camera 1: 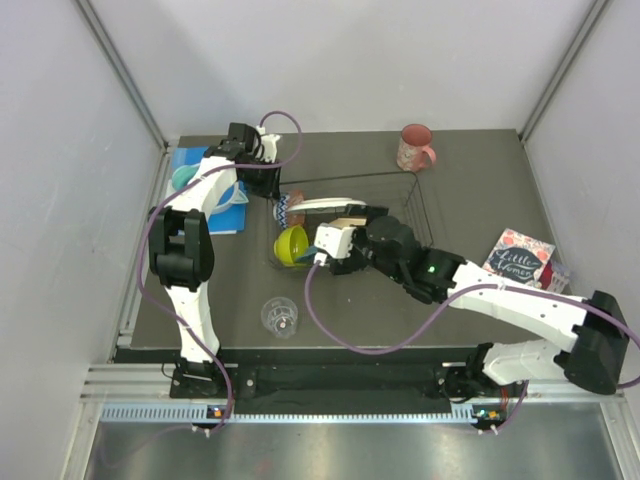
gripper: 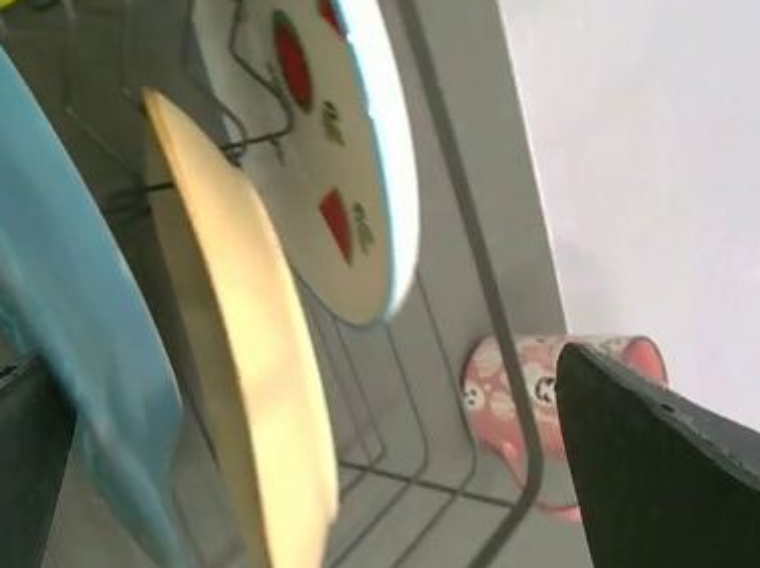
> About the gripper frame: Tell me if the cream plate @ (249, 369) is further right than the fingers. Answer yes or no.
No
